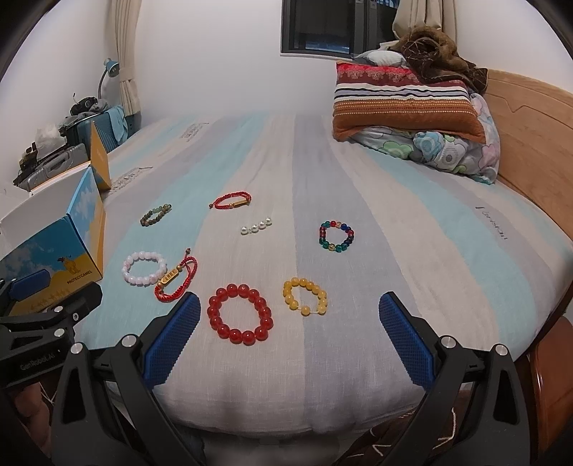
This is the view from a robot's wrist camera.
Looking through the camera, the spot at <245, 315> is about 9 inches away.
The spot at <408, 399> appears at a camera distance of 6 inches.
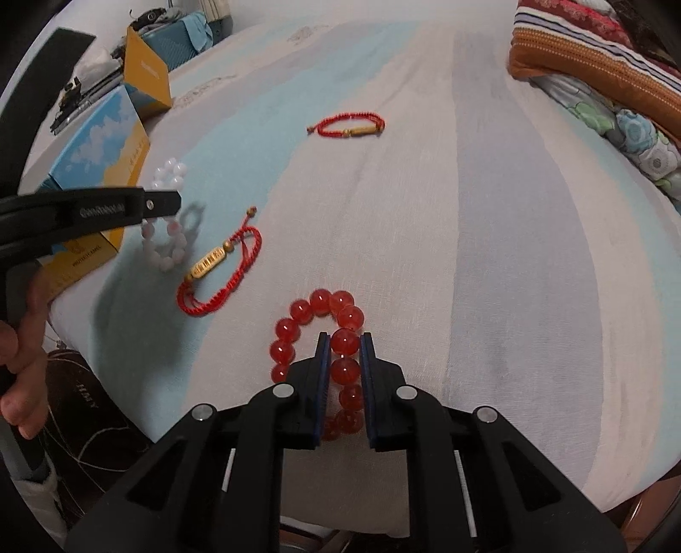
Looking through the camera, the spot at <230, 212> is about 8 inches away.
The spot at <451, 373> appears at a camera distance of 5 inches.
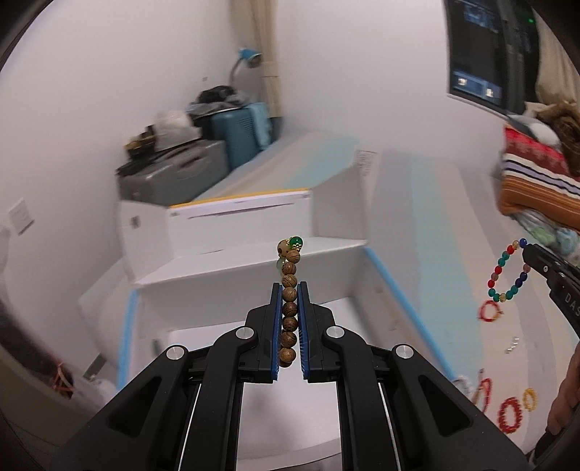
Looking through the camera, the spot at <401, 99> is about 36 inches away.
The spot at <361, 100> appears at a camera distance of 40 inches.
